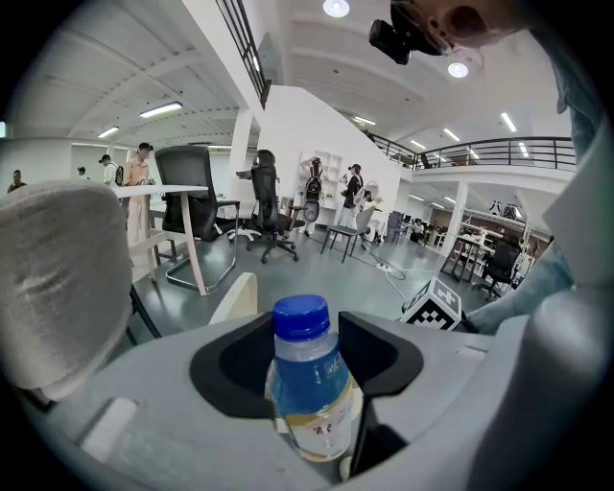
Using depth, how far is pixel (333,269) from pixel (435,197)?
7.40 m
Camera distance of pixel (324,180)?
3.48 m
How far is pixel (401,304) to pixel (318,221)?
2.91 m
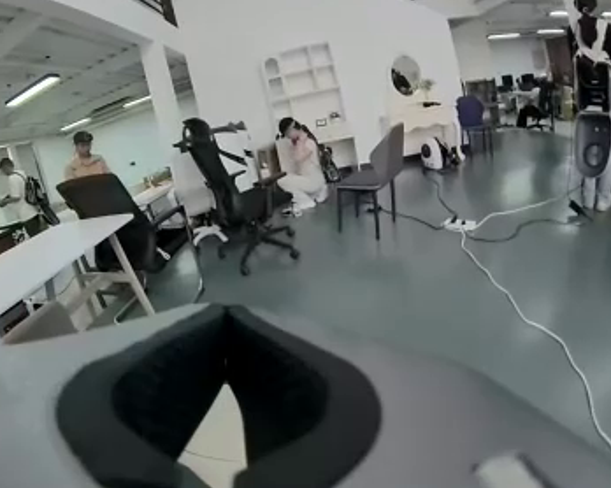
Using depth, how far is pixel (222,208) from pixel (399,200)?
1.84 m
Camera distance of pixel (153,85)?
2.49 m
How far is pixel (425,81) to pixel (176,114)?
3.57 m
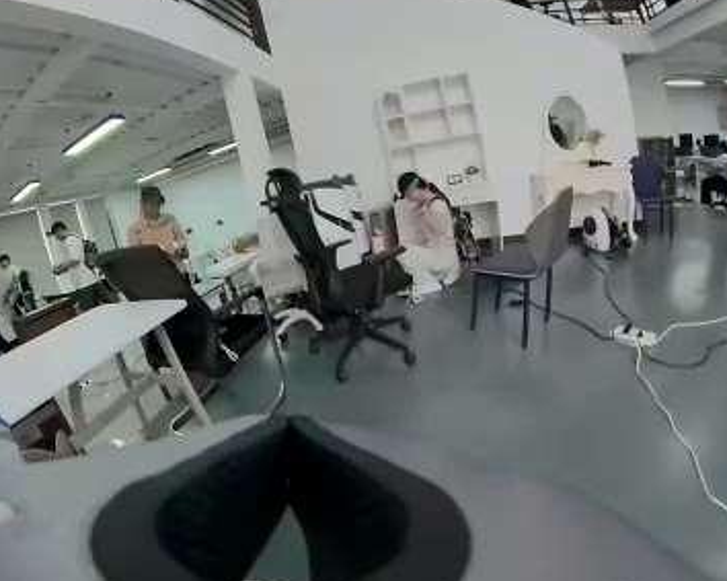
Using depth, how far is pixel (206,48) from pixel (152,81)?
0.97 m
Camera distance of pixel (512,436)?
1.20 m
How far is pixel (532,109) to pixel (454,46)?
1.08 m
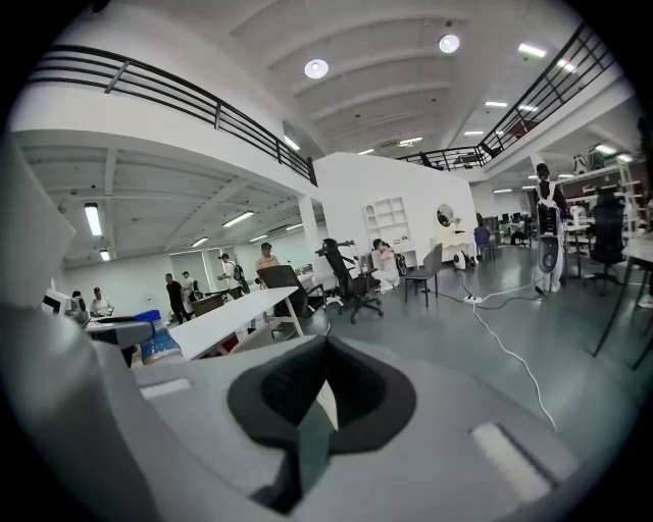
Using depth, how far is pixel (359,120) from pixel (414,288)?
7.06 m
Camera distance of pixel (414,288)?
2.63 m
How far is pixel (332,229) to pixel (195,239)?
4.95 m
